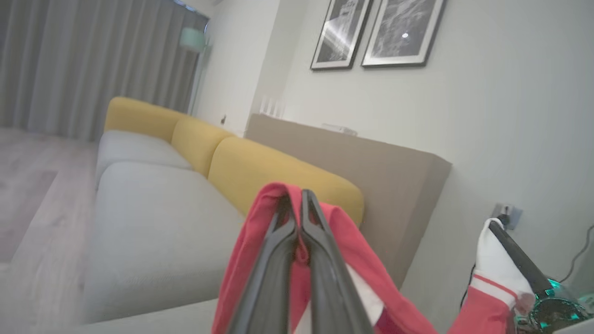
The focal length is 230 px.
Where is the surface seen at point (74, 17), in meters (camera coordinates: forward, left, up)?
(2.354, 2.493, 1.790)

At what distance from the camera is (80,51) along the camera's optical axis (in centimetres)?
248.4

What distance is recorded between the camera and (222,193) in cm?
144.5

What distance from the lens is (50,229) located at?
1057 millimetres

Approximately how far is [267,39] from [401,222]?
182.5cm

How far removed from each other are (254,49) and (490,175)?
80.51 inches

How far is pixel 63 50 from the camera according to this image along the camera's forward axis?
2.38 meters

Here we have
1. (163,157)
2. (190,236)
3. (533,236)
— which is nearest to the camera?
(190,236)

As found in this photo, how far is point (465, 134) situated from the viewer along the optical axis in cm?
105.5

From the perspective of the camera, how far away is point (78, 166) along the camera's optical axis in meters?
1.91

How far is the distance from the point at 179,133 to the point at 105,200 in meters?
1.61

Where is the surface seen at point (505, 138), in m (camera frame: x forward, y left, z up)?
(0.946, -0.900, 0.168)

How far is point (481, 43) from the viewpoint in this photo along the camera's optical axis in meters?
1.05

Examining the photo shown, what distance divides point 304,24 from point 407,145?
1.56 m

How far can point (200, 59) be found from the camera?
10.698 ft

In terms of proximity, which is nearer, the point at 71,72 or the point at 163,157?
the point at 163,157

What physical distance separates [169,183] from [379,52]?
4.830 ft

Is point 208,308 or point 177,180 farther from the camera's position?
point 177,180

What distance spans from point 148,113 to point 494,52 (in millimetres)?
2841

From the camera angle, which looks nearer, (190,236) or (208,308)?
(208,308)

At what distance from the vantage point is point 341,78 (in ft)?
5.42

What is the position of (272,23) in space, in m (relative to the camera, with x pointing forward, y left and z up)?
(1.923, 0.213, 1.319)

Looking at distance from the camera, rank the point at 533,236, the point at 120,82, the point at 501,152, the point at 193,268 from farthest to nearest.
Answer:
the point at 120,82 → the point at 501,152 → the point at 533,236 → the point at 193,268
